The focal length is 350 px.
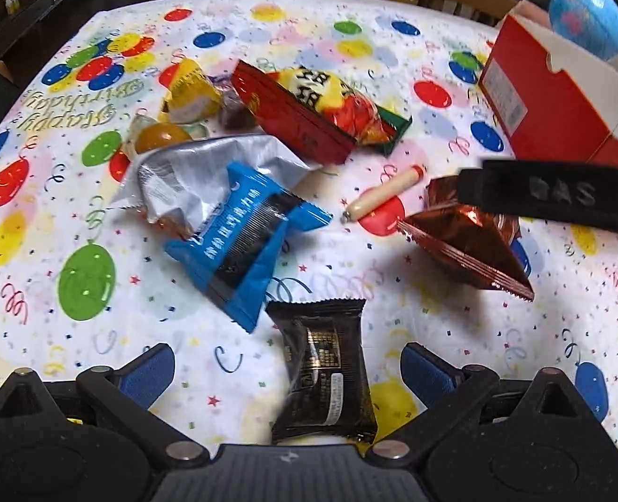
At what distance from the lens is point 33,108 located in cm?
27.1

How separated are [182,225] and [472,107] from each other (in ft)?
1.06

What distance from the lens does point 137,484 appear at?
4.4cm

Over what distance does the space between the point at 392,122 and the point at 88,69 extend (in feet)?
1.12

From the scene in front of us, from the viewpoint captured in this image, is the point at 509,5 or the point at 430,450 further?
the point at 509,5

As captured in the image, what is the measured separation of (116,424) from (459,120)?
14.29 inches

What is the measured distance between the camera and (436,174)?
0.27m

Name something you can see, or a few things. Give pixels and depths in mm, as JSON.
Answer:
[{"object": "silver bag", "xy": [198, 170], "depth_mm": 207}, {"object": "small sausage stick", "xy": [386, 194], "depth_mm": 243}, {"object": "blue packet", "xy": [240, 241], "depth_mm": 178}, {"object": "shiny copper packet", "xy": [466, 241], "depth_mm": 183}, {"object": "black packet", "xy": [325, 368], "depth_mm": 157}]

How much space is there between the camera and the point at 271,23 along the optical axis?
382mm

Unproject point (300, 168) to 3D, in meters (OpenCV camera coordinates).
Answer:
(-0.005, -0.051, 0.214)

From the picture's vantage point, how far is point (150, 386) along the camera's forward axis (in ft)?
0.35

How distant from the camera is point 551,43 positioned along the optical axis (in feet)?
0.96

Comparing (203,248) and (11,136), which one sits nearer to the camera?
(203,248)

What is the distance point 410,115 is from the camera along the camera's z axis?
0.30 meters

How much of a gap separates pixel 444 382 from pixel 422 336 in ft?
0.35

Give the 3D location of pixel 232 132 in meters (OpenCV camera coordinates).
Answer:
(-0.060, -0.095, 0.267)

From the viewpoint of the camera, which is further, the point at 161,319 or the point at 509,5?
the point at 509,5

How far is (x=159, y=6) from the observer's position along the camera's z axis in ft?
1.34
